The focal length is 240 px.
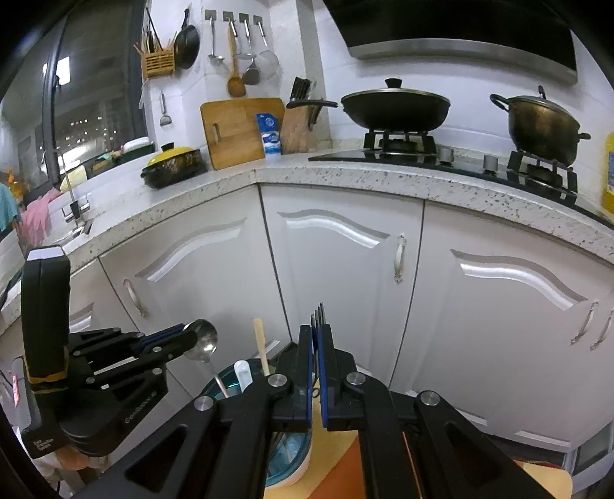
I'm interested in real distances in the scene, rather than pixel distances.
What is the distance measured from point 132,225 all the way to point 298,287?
0.523 meters

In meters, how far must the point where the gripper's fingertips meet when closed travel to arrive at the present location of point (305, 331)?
0.016

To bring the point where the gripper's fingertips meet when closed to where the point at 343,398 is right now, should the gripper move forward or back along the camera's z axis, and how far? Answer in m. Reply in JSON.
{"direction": "back", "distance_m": 0.054}

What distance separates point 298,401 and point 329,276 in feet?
1.864

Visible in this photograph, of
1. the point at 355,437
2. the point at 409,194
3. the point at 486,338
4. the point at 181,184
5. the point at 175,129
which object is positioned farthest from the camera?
the point at 175,129

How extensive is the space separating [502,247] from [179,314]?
736mm

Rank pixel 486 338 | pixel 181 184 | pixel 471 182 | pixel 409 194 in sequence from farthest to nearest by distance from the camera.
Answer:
pixel 181 184
pixel 486 338
pixel 409 194
pixel 471 182

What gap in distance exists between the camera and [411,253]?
44.2 cm

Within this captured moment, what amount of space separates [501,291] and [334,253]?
1.301ft

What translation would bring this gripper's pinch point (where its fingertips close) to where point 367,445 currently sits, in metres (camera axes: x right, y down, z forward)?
(0.015, 0.012, -0.077)

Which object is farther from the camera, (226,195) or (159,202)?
(226,195)

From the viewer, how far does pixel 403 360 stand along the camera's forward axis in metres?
0.603

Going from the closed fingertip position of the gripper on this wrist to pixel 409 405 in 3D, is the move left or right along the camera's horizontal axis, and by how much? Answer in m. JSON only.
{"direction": "right", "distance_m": 0.034}

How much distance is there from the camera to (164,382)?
12.2cm

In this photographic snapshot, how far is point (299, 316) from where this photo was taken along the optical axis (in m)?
0.851

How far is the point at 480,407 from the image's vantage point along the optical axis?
1.538 feet

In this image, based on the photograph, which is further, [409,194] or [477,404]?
[477,404]

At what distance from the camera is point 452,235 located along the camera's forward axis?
36.6 centimetres

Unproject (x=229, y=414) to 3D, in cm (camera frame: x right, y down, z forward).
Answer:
(-2.7, 4.7, 6.6)

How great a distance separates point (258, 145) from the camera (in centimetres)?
85.8

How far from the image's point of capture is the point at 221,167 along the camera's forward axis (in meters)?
0.786

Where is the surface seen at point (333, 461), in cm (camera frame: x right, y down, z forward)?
(3.0, 23.7, 22.7)

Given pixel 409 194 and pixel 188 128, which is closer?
pixel 409 194

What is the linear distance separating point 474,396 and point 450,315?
296 millimetres

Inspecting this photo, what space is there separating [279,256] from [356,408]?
692mm

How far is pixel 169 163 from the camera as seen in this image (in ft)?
2.166

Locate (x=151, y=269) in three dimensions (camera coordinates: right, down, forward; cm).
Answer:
(-36.9, -0.7, 46.5)
